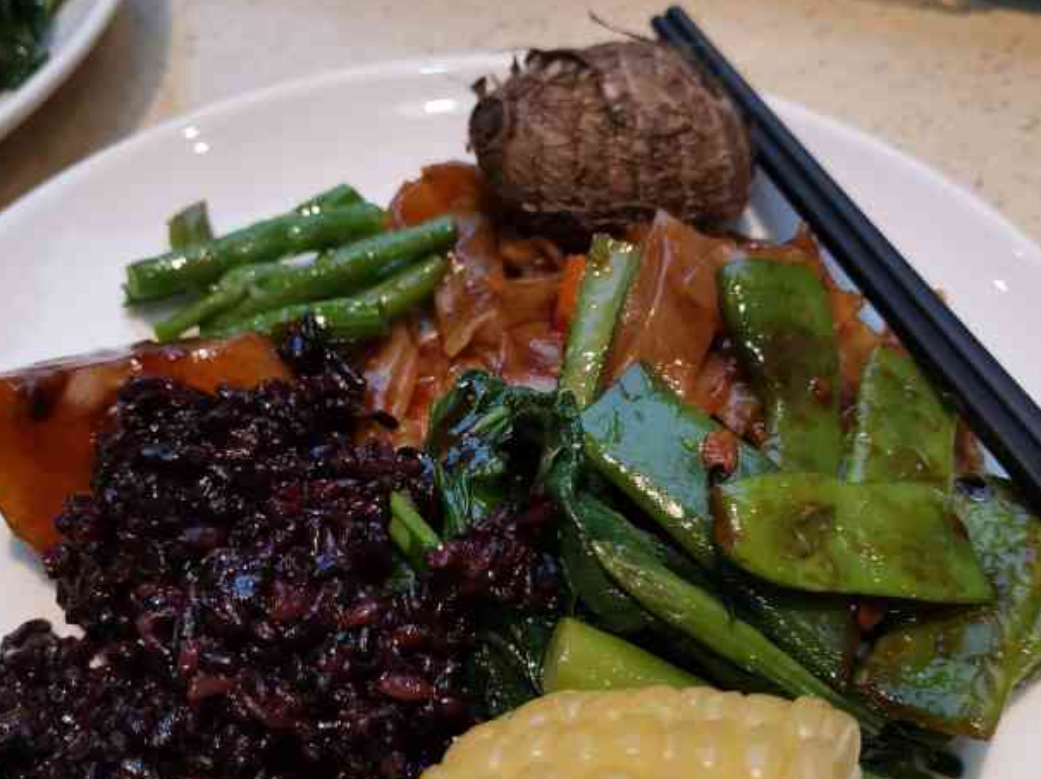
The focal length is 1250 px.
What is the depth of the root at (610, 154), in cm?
25.9
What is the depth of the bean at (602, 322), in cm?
23.4
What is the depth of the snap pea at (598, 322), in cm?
23.4
